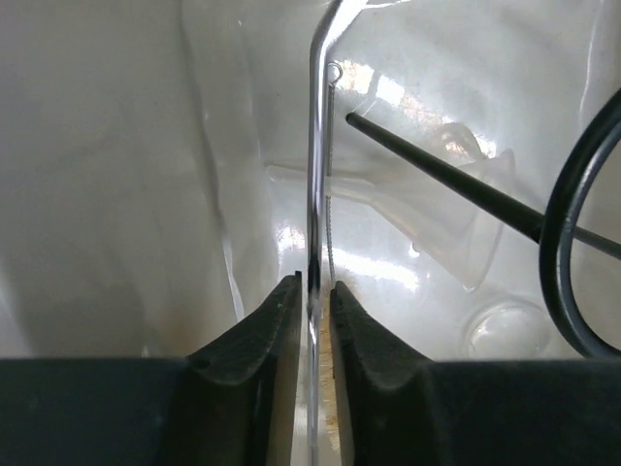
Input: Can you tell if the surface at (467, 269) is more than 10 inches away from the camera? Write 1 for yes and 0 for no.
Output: 0
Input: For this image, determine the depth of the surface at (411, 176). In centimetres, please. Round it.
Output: Depth: 20 centimetres.
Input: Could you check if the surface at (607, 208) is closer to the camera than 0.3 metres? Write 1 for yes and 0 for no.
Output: 1
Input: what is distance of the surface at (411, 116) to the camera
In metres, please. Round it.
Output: 0.19 metres, roughly.
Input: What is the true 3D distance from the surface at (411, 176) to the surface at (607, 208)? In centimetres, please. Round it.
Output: They're about 9 centimetres apart.
